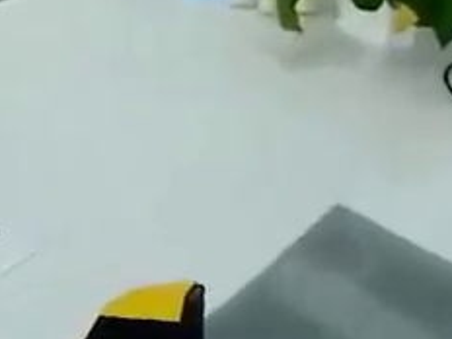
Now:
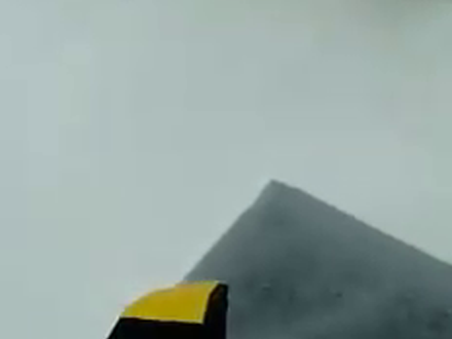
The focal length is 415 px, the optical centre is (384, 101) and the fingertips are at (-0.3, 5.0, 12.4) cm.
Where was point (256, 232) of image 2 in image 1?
[323, 236]
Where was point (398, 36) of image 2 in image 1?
[413, 129]
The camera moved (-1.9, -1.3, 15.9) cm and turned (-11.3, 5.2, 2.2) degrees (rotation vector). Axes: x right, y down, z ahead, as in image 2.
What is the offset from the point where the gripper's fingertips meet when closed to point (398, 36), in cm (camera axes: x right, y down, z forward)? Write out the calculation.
Match in image 1: (413, 129)
Lens distortion: small
With the camera's turn undone = (413, 129) rotated by (11.3, -5.2, -2.2) degrees = (375, 46)
Disparity in x = 375 - 398 = -23 px
Pixels from centre = 375 - 384 = -9 px
Depth = (focal length · move right - pixels from centre · move ahead) / disparity = (415 · (-1.9) - (-9) · 15.9) / (-23) = (-788.5 - (-143.1)) / (-23) = -645.4 / (-23) = 28.1 cm
Right of the camera = (x - centre x) · depth / focal length = (398 - 384) · 28.1 / 415 = 0.9 cm
Down from the camera = (y - centre y) · depth / focal length = (36 - 101) · 28.1 / 415 = -4.4 cm
Offset = (right, down, depth) - fingertips = (0.9, -4.4, 28.1) - (-0.3, 5.0, 12.4) = (1.2, -9.4, 15.7) cm
Between the fingers? no
